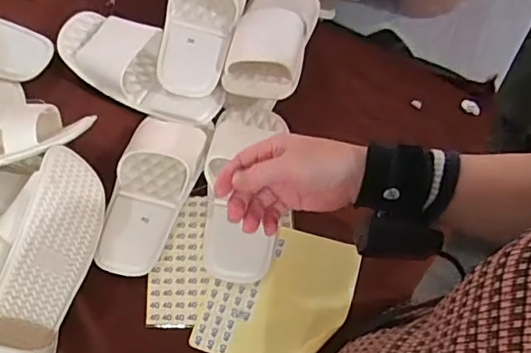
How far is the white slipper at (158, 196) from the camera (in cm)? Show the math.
Edge pixels: (182, 123), (107, 272)
Real size parallel to the image plane: about 19.5 cm
Apparent size = sqrt((182 - 107)^2 + (272 - 123)^2) = 167 px
Focal length: about 540 px
Depth = focal length * real size / apparent size = 540 * 19.5 / 167 = 63.1 cm
